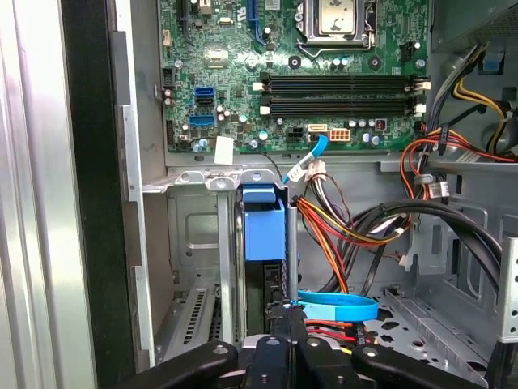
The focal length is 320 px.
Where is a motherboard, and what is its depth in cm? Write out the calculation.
Location: (270, 74)
Endpoints: (162, 76), (425, 76)
Apparent span = 425 - 162 = 263 px
Physical span ≈ 24.3 cm
Distance from the camera = focal length * physical span / apparent span = 320 * 24.3 / 263 = 29.6 cm
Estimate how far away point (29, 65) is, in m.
0.14
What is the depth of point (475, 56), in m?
0.29
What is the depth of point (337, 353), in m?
0.11
